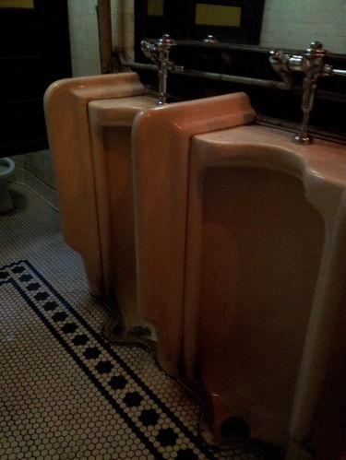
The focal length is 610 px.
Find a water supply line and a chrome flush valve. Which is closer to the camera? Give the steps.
Water supply line: at (168, 65), depth ≈ 210.3 cm
Chrome flush valve: at (308, 83), depth ≈ 172.0 cm
Depths: 172.0 < 210.3
Closer: chrome flush valve
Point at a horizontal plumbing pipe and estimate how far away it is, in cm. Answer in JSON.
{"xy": [210, 76], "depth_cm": 211.3}
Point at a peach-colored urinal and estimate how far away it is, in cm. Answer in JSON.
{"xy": [98, 178], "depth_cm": 233.8}
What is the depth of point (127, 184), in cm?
233.3
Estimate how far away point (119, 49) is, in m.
2.541
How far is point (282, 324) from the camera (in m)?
1.954
